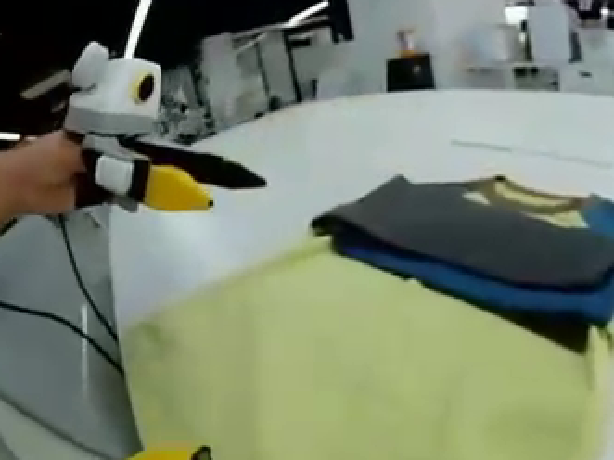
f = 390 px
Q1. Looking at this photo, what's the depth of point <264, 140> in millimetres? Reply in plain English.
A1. Estimated at 1156 mm.

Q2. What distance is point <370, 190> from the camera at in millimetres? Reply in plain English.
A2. 493 mm, roughly.

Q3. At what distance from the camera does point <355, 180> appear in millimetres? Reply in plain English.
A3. Estimated at 546 mm.

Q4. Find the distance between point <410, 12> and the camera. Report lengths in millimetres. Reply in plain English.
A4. Maybe 2896 mm.

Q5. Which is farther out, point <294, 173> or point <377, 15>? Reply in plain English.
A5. Point <377, 15> is farther.

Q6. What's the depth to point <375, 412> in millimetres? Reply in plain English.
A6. Roughly 185 mm.

